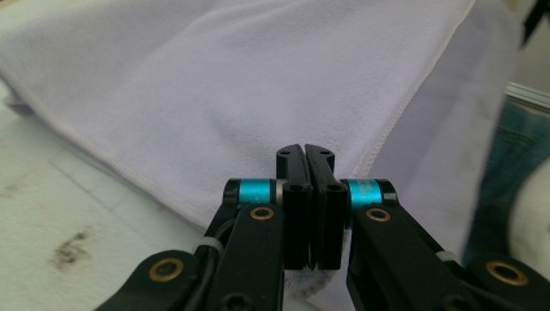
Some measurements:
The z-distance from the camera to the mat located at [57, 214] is 176 millimeters.
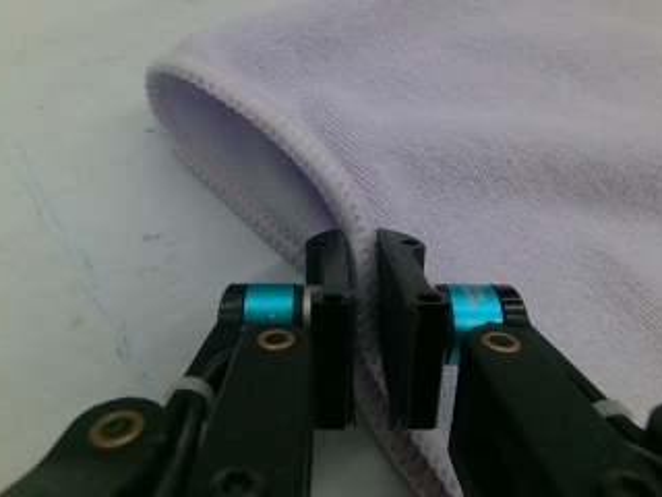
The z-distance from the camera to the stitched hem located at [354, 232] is 91 millimeters.
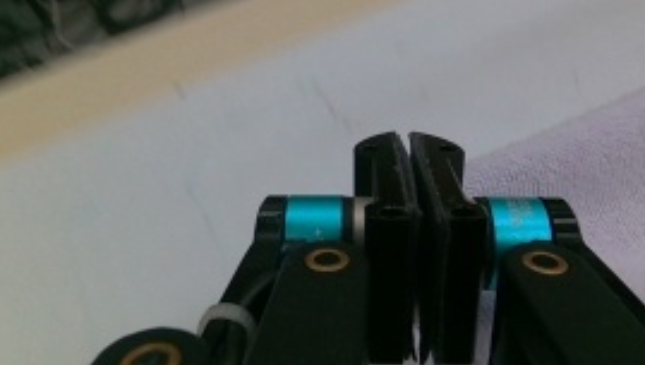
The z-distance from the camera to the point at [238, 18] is 293 millimeters.
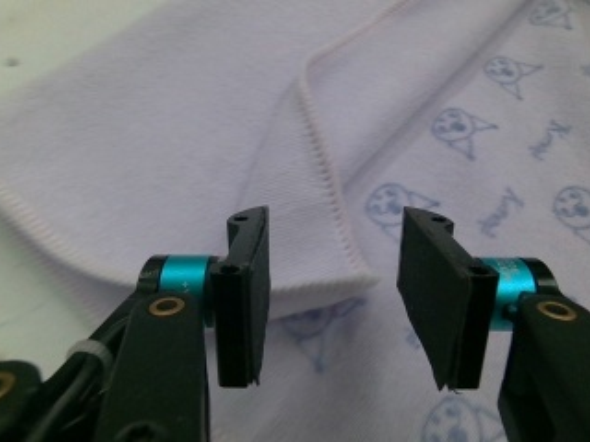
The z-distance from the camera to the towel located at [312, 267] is 124 millimeters.
